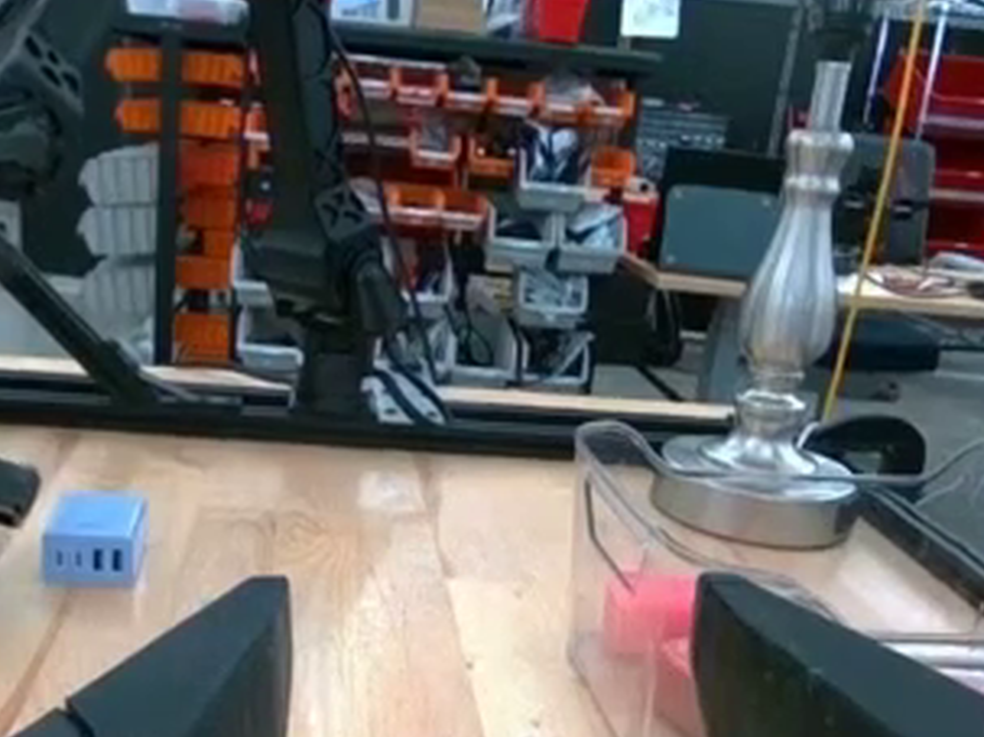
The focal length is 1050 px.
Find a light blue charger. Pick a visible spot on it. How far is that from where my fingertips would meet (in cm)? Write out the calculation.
Where the fingertips would meet: at (490, 615), depth ≈ 10.9 cm
Light blue charger: at (99, 517), depth ≈ 53.2 cm
Ahead = object depth - fingertip depth = 53.2 - 10.9 = 42.3 cm
Right of the fingertips ≈ -15.7 cm
Down from the fingertips ≈ 2.3 cm
Distance = √(ahead² + right² + down²) = √(42.3² + (-15.7)² + 2.3²) = 45.2 cm
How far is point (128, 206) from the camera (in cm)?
275.3
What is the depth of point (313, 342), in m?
0.756
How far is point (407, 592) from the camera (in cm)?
54.8
